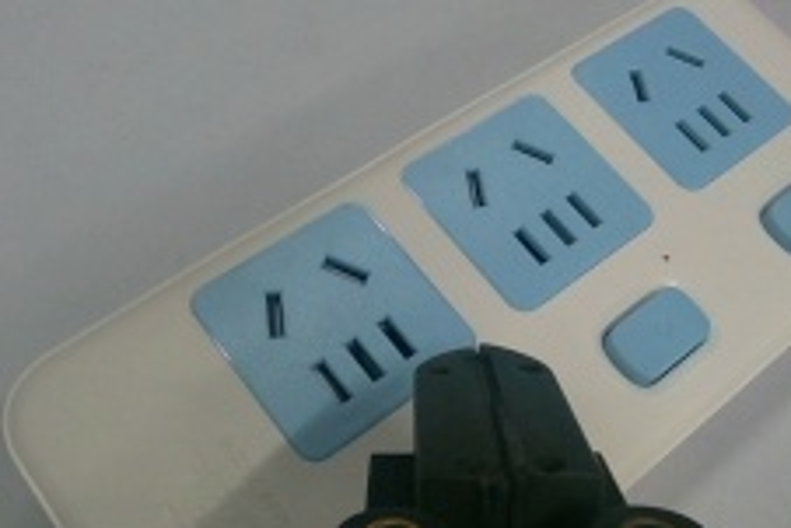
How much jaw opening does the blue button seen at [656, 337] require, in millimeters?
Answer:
Around 12 millimeters.
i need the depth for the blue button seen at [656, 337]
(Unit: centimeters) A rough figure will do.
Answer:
Around 13 centimeters.
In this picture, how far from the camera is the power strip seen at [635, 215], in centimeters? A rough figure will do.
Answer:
Around 14 centimeters.
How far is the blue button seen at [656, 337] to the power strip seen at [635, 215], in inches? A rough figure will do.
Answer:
Around 1 inch.
